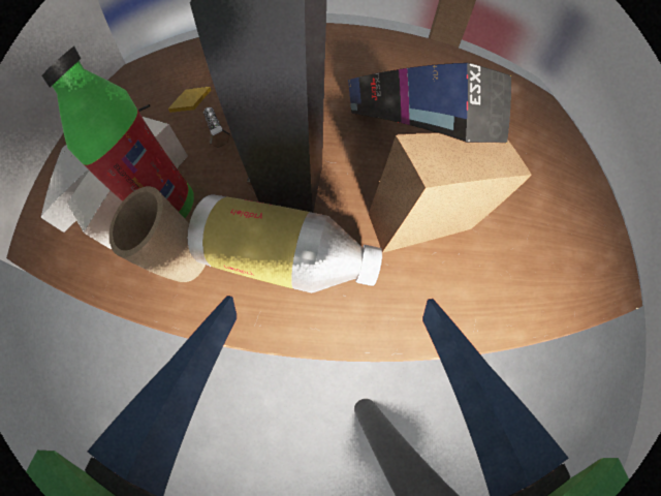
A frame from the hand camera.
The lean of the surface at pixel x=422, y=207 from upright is 0°.
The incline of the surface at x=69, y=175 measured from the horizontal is 0°.
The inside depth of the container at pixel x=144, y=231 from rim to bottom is 81 mm.
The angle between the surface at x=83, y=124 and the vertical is 25°.
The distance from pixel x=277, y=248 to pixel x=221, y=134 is 194 mm.
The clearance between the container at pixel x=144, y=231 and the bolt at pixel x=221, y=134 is 117 mm.
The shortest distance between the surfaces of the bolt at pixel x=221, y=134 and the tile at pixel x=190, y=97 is 51 mm.
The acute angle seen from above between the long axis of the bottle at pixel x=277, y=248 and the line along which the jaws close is 12°.
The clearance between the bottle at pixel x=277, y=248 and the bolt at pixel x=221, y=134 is 109 mm.
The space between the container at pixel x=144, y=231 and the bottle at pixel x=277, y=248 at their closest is 6 mm.
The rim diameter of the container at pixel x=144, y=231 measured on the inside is 48 mm.
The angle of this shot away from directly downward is 21°.
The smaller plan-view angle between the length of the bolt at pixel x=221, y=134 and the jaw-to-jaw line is 58°.
